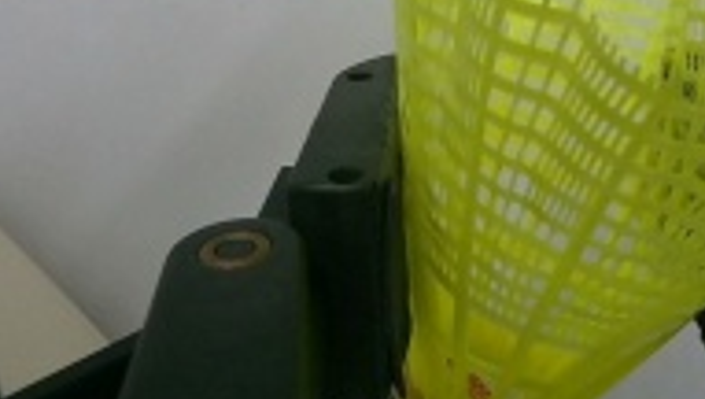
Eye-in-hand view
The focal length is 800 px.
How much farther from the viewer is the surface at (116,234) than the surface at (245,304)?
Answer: about 118 millimetres
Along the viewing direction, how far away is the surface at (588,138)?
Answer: about 68 millimetres
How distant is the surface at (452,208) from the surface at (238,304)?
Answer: about 21 millimetres
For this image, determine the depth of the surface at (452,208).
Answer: about 77 millimetres
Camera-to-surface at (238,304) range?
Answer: about 72 millimetres
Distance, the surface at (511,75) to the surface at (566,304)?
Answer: about 24 millimetres
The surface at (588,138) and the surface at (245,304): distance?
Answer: about 33 millimetres
